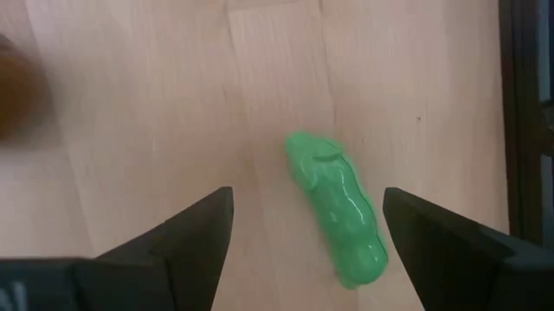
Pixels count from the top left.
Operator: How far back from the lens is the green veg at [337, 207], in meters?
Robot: 0.128
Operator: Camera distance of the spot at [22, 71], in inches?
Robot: 5.1
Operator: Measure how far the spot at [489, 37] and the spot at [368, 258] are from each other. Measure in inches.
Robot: 5.4
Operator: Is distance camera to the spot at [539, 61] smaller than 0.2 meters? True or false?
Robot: true
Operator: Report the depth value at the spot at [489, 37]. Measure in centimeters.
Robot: 15.2
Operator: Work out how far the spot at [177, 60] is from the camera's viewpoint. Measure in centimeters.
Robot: 13.7
